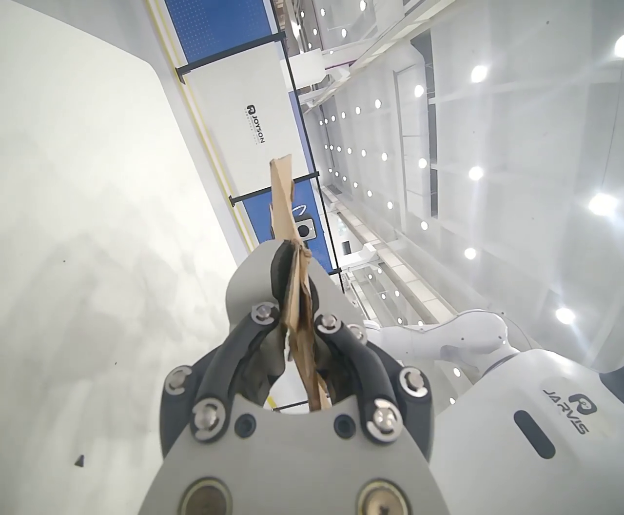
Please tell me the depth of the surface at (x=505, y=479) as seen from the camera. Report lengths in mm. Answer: 284 mm
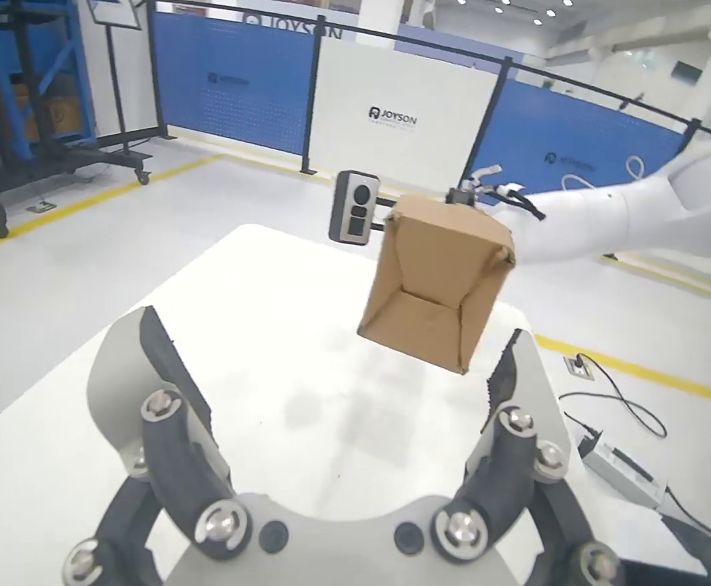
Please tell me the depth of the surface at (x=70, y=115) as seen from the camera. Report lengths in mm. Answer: 2162 mm
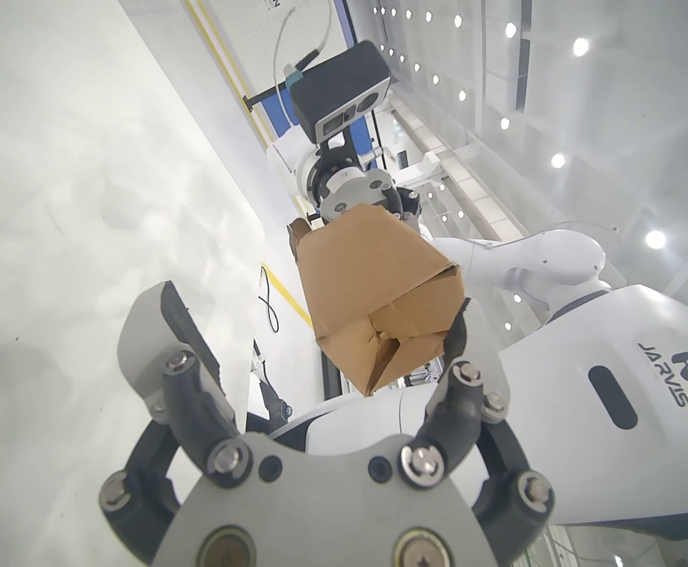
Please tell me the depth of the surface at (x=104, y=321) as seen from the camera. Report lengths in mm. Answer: 215 mm
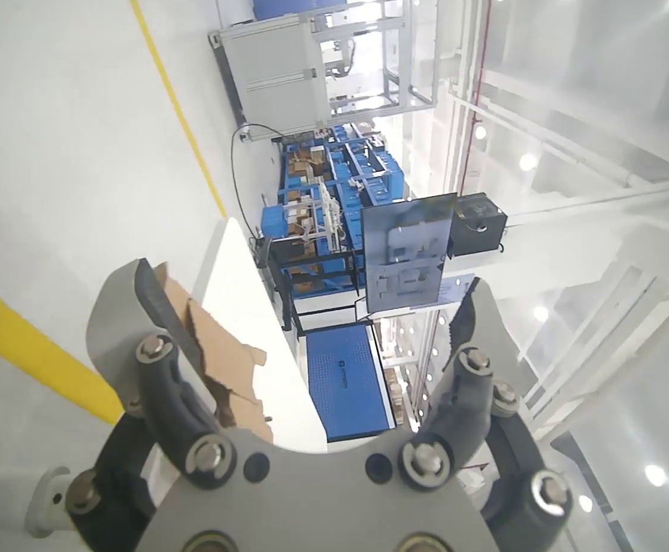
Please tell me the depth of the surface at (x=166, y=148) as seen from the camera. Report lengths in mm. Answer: 1351 mm
